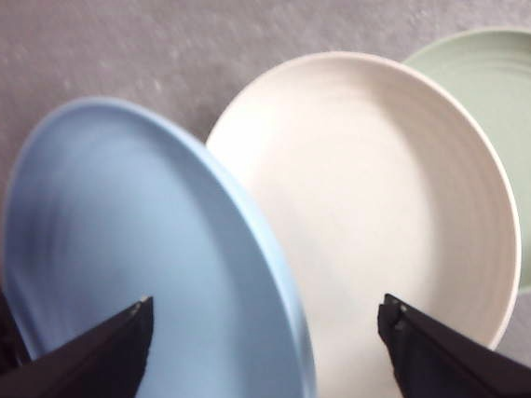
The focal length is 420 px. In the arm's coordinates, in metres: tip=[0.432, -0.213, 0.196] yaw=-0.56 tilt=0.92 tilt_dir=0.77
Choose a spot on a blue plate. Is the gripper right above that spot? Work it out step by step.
Blue plate: pixel (149, 270)
Where the gripper would land: (239, 340)
Gap right in the image ≈ -0.037 m
Gap up in the image ≈ 0.036 m
Image right, in the arm's axes = (cos(yaw), sin(yaw)) = (cos(-0.56), sin(-0.56)) = (0.847, -0.531)
Image up, in the arm's axes = (-sin(yaw), cos(yaw)) = (0.531, 0.847)
Move = gap right · image right + gap up · image up = -0.037 · (0.847, -0.531) + 0.036 · (0.531, 0.847) = (-0.012, 0.050) m
New position = tip + move = (0.432, -0.213) + (-0.012, 0.050) = (0.420, -0.163) m
Length of the move = √((-0.012)² + 0.050²) = 0.051 m
Lined up (within 0.02 m)? 0.051 ≥ 0.02, so no
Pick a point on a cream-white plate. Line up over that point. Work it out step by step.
Cream-white plate: pixel (373, 224)
Where the gripper would land: (239, 340)
Gap right in the image ≈ 0.081 m
Gap up in the image ≈ 0.077 m
Image right, in the arm's axes = (cos(yaw), sin(yaw)) = (cos(-0.56), sin(-0.56)) = (0.847, -0.531)
Image up, in the arm's axes = (-sin(yaw), cos(yaw)) = (0.531, 0.847)
Move = gap right · image right + gap up · image up = 0.081 · (0.847, -0.531) + 0.077 · (0.531, 0.847) = (0.109, 0.022) m
New position = tip + move = (0.432, -0.213) + (0.109, 0.022) = (0.541, -0.191) m
Length of the move = √(0.109² + 0.022²) = 0.111 m
Lined up to begin with (within 0.02 m)? 0.111 ≥ 0.02, so no
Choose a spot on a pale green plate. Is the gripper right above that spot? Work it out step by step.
Pale green plate: pixel (512, 112)
Where the gripper would land: (239, 340)
Gap right in the image ≈ 0.214 m
Gap up in the image ≈ 0.195 m
Image right, in the arm's axes = (cos(yaw), sin(yaw)) = (cos(-0.56), sin(-0.56)) = (0.847, -0.531)
Image up, in the arm's axes = (-sin(yaw), cos(yaw)) = (0.531, 0.847)
Move = gap right · image right + gap up · image up = 0.214 · (0.847, -0.531) + 0.195 · (0.531, 0.847) = (0.285, 0.052) m
New position = tip + move = (0.432, -0.213) + (0.285, 0.052) = (0.717, -0.161) m
Length of the move = √(0.285² + 0.052²) = 0.290 m
Lined up (within 0.02 m)? 0.290 ≥ 0.02, so no
